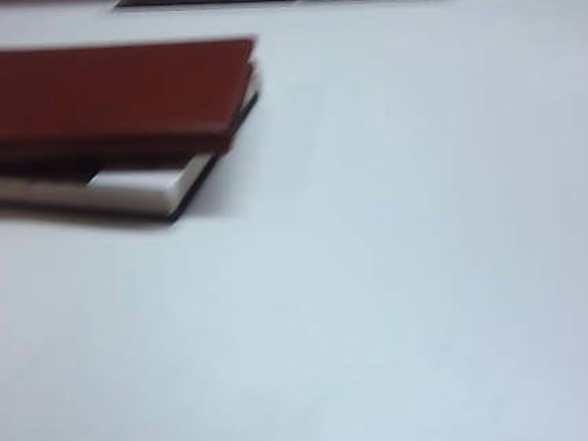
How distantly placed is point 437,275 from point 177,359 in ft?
0.433

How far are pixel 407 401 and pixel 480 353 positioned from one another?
4.1 cm

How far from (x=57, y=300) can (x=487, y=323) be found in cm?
21.0

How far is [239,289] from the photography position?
0.312 metres

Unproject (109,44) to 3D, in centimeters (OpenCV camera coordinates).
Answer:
(-14.2, -13.5, 47.7)

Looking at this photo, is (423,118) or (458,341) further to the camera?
(423,118)

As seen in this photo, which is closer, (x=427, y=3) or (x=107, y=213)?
(x=107, y=213)

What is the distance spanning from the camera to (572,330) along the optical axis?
0.907 feet

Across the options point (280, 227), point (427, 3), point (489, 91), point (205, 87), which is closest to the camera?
point (280, 227)

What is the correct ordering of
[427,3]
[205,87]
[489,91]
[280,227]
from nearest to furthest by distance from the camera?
[280,227], [205,87], [489,91], [427,3]

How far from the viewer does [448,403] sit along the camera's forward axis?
25.0 centimetres

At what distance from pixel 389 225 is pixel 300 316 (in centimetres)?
8.3

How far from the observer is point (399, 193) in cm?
37.1

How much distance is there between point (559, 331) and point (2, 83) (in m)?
0.385

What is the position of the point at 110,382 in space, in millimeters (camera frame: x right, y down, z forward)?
(-80, 71, 268)

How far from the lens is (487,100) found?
17.95 inches

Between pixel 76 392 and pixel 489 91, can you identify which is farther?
pixel 489 91

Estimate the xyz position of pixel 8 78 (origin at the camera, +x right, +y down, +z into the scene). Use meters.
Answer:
(-0.204, -0.101, 0.440)

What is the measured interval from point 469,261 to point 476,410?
0.089 metres

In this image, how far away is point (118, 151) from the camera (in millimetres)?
369

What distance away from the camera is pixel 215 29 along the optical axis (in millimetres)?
631

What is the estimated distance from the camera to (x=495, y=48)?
0.531 metres

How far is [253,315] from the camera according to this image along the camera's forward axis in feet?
0.974
